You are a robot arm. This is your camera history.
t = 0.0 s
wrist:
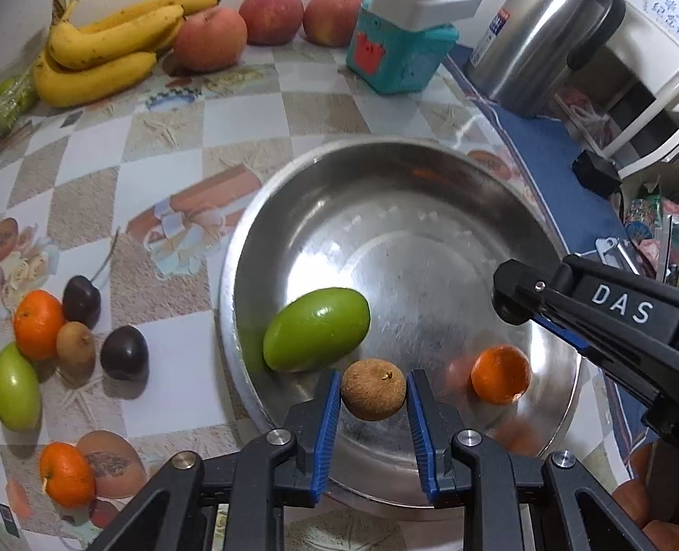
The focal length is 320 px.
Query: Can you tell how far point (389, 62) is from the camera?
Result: 240 millimeters
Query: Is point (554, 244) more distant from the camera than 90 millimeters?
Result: yes
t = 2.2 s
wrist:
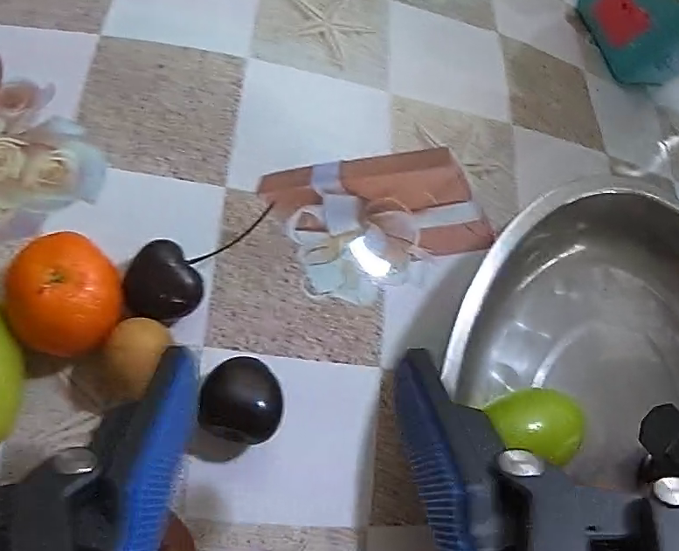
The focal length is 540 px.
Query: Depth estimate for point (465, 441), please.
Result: 85 millimeters
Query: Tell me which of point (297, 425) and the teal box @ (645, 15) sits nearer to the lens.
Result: point (297, 425)
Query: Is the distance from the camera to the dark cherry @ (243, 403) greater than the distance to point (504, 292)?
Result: no
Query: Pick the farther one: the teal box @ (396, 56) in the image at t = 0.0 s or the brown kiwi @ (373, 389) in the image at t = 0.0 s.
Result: the teal box
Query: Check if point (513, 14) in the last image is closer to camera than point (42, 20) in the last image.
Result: no
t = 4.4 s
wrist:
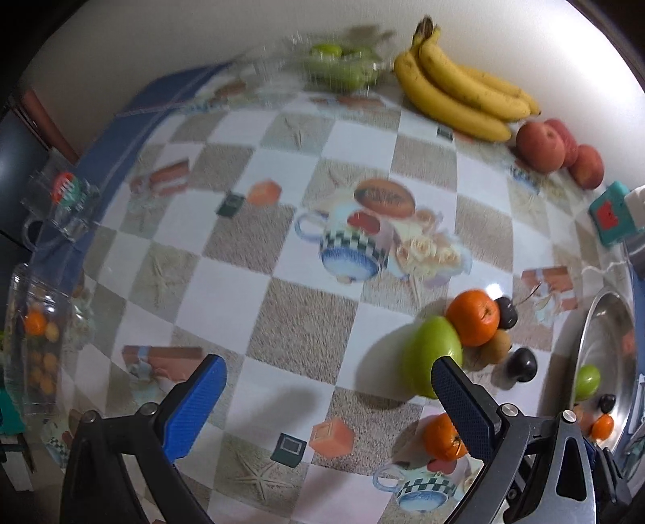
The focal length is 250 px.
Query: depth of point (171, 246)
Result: 192 millimeters
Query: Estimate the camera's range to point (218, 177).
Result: 210 millimeters
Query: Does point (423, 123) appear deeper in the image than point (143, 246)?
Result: yes
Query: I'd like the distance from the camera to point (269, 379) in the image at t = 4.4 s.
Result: 162 millimeters
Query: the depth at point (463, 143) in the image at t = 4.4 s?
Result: 222 millimeters
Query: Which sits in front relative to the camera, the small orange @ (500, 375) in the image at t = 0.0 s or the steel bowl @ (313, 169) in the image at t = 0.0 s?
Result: the small orange
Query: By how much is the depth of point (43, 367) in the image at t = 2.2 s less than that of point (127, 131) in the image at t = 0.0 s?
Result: 33 millimeters
